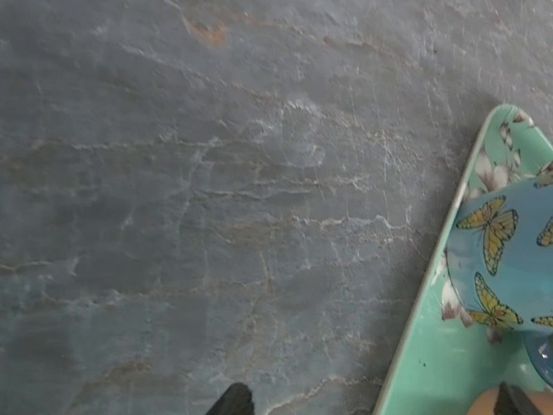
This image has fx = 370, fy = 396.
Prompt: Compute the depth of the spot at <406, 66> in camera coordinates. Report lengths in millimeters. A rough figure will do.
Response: 244 mm.

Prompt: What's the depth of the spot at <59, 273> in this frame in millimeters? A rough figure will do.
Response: 162 mm.

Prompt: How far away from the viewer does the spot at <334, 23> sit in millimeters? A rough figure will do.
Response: 227 mm.

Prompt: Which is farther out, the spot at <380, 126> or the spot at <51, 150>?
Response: The spot at <380, 126>.

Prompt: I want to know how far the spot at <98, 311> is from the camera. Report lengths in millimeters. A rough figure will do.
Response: 164 mm.

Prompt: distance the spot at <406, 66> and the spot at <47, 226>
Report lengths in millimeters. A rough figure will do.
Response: 212 mm.

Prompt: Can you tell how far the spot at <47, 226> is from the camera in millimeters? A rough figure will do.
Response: 161 mm.

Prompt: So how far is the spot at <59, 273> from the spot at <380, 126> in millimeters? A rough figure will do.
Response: 168 mm.

